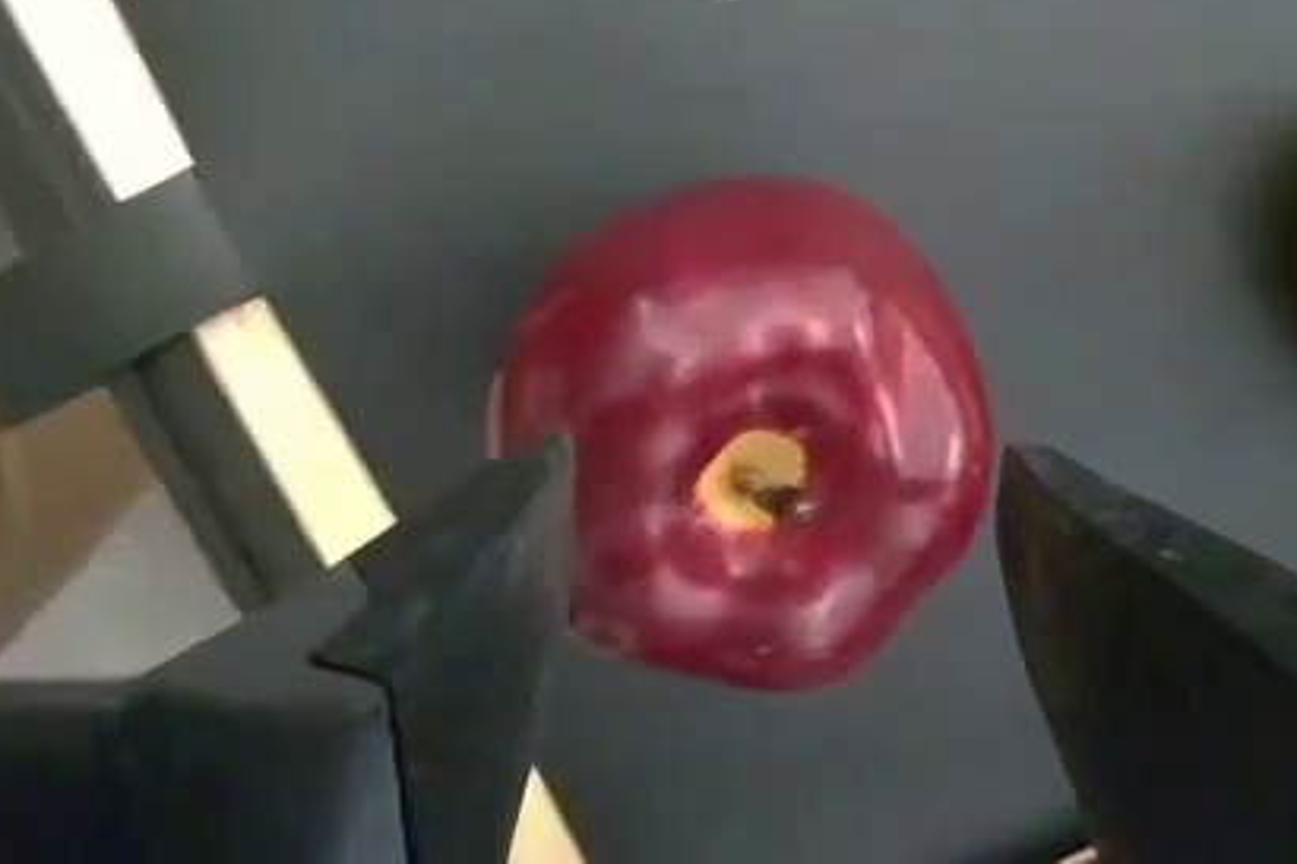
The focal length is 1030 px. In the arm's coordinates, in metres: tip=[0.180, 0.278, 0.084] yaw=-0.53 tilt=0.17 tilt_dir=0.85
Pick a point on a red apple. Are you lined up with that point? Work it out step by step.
Red apple: pixel (744, 428)
Where the gripper would land: (791, 441)
Gap right in the image: about -0.005 m
Gap up in the image: about 0.001 m
Image right, in the arm's axes = (cos(yaw), sin(yaw)) = (cos(-0.53), sin(-0.53)) = (0.863, -0.506)
Image up, in the arm's axes = (-sin(yaw), cos(yaw)) = (0.506, 0.863)
Move = gap right * image right + gap up * image up = -0.005 * (0.863, -0.506) + 0.001 * (0.506, 0.863) = (-0.004, 0.003) m
Goal = tip + move = (0.180, 0.278) + (-0.004, 0.003) = (0.176, 0.281) m
Length of the move = sqrt((-0.004)^2 + 0.003^2) = 0.005 m
Lined up (within 0.02 m)? 0.005 < 0.02, so yes
